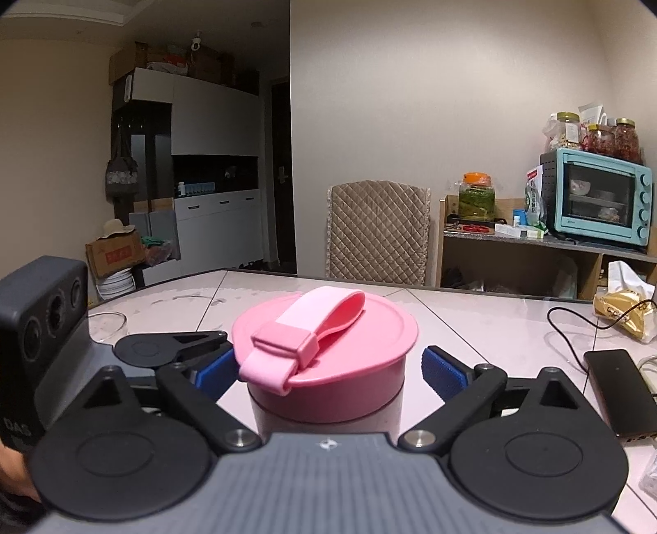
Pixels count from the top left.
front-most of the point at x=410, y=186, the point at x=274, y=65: point at x=410, y=186
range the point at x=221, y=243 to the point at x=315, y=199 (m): 1.51
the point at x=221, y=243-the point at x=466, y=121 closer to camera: point at x=466, y=121
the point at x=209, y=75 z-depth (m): 2.14
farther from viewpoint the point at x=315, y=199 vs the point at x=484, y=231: point at x=315, y=199
